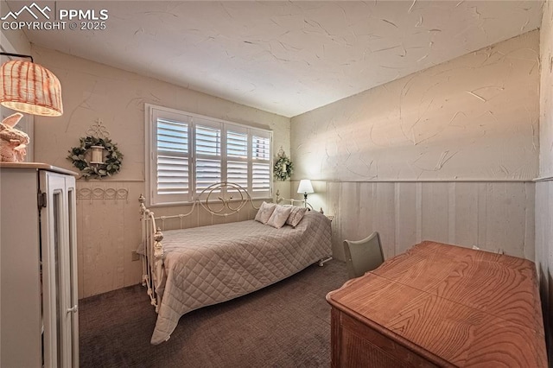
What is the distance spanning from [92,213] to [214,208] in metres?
1.41

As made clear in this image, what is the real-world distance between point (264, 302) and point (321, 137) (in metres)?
2.66

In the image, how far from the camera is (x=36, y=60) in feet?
6.56

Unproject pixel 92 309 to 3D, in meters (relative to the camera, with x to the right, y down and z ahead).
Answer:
(-1.77, 1.20, 2.00)

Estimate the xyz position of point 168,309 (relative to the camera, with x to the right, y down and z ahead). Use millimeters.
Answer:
(-852, 988, 1641)

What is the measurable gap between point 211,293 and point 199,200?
56.2 inches

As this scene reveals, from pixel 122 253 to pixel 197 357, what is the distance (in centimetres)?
161

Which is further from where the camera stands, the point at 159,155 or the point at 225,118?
the point at 225,118

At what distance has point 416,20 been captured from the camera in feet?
5.60

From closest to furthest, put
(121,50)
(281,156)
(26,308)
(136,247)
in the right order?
(26,308) → (121,50) → (136,247) → (281,156)

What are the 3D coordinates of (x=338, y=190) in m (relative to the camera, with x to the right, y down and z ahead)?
(0.99, 0.10, 3.35)

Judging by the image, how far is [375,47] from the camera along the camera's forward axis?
204 cm

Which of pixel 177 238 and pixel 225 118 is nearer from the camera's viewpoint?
pixel 177 238

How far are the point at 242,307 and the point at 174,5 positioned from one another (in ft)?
8.67

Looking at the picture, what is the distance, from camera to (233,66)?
2.38 metres

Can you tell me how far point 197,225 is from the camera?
3012 mm

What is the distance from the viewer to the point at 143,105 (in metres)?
2.56

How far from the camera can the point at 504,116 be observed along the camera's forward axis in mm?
1977

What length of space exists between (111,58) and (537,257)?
4386mm

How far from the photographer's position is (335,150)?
340 centimetres

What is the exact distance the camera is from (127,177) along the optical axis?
8.09 feet

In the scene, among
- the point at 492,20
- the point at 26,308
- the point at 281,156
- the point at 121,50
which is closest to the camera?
the point at 26,308

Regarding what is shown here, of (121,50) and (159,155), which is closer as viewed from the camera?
(121,50)
